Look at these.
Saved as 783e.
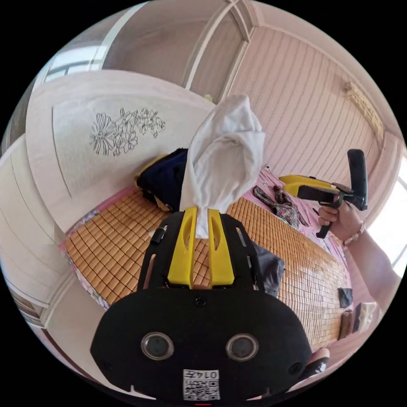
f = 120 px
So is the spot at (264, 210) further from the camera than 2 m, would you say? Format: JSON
{"value": false}
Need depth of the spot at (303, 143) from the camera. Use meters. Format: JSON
{"value_m": 1.10}
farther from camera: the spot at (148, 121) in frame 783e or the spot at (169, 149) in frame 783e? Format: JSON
{"value": "spot at (169, 149) in frame 783e"}
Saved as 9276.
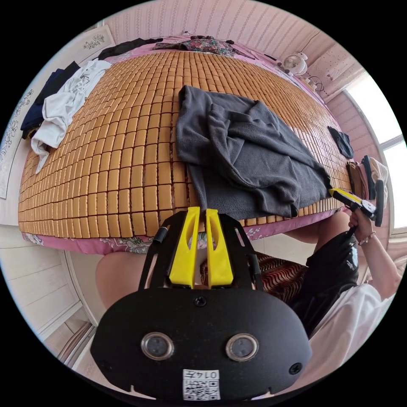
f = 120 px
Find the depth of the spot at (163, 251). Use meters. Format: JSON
{"value_m": 0.07}
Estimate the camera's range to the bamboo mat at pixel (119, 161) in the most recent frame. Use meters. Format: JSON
{"value_m": 0.16}
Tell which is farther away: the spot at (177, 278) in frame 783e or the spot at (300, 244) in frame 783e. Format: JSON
{"value": "spot at (300, 244) in frame 783e"}
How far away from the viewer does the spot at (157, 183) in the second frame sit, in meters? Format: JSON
{"value_m": 0.17}
